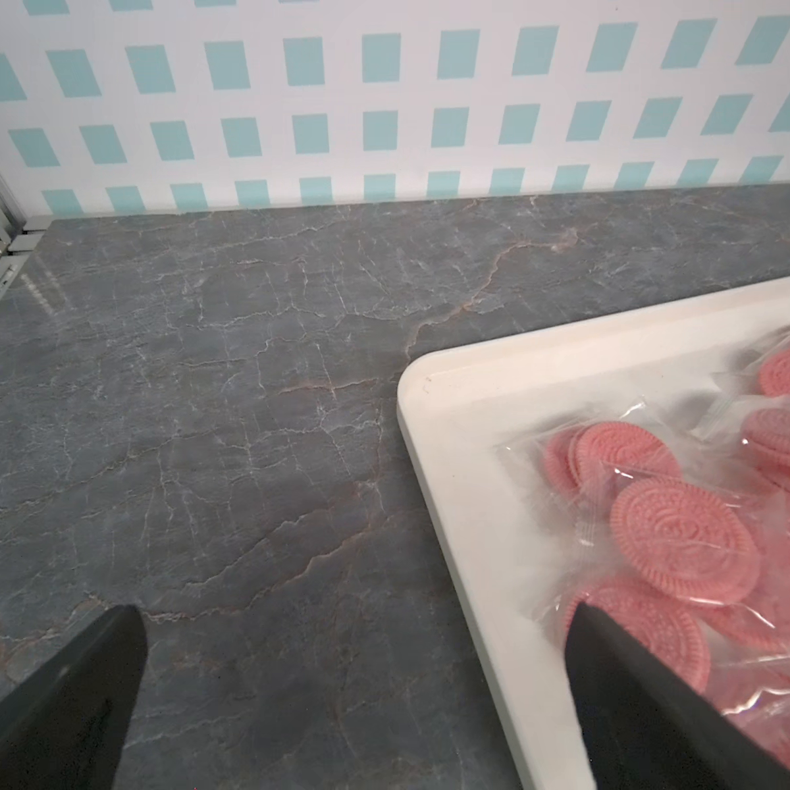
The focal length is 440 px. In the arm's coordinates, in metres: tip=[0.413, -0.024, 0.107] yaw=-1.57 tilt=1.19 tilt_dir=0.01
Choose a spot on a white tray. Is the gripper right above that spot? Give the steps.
White tray: pixel (478, 393)
Going straight down, the gripper lands at: (355, 703)
Gap right in the image ≈ 0.069 m
Gap up in the image ≈ 0.133 m
Image right, in the arm's axes = (cos(yaw), sin(yaw)) = (cos(-1.57), sin(-1.57)) = (0.001, -1.000)
Image up, in the arm's axes = (-sin(yaw), cos(yaw)) = (1.000, 0.001)
Move = gap right × image right + gap up × image up = 0.069 × (0.001, -1.000) + 0.133 × (1.000, 0.001) = (0.133, -0.069) m
New position = tip + move = (0.413, -0.024) + (0.133, -0.069) = (0.546, -0.093) m
Distance to move = √(0.133² + (-0.069)²) = 0.150 m
Lined up (within 0.02 m)? 0.150 ≥ 0.02, so no
